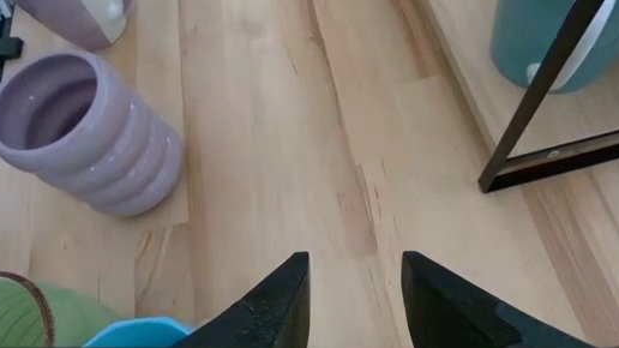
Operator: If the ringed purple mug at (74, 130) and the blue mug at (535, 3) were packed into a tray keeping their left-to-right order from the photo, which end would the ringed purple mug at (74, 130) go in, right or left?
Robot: left
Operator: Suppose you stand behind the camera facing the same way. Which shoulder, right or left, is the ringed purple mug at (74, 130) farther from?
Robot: right
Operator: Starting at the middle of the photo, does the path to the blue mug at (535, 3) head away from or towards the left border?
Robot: away from
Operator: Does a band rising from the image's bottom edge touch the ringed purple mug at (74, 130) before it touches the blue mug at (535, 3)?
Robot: yes
